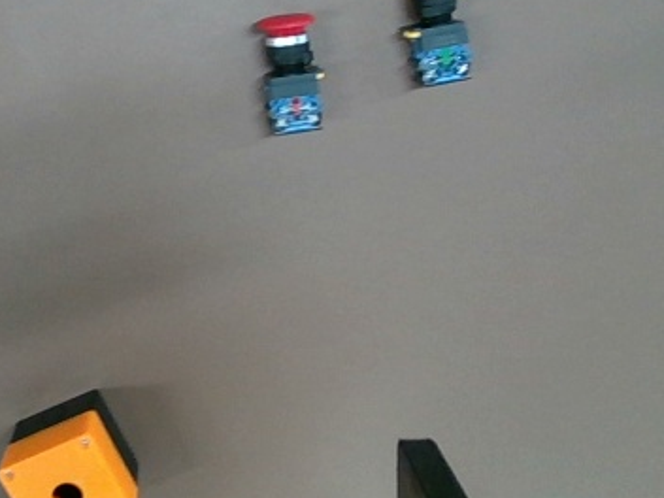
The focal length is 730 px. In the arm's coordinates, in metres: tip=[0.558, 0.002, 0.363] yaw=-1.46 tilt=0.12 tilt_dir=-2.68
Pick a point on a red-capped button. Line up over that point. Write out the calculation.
Red-capped button: at (287, 25)
Spot straight below the gripper: (187, 156)
Gap right in the picture: about 0.066 m
Gap up in the picture: about 0.091 m
Picture right, in the arm's axes = (cos(yaw), sin(yaw)) = (cos(-1.46), sin(-1.46)) = (0.111, -0.994)
Picture up, in the arm's axes = (-sin(yaw), cos(yaw)) = (0.994, 0.111)
Move = gap right * picture right + gap up * picture up = 0.066 * (0.111, -0.994) + 0.091 * (0.994, 0.111) = (0.098, -0.056) m
New position = tip + move = (0.558, 0.002) + (0.098, -0.056) = (0.656, -0.054) m
Length of the move = sqrt(0.098^2 + (-0.056)^2) = 0.113 m
Lined up already (within 0.02 m)? 0.113 >= 0.02, so no
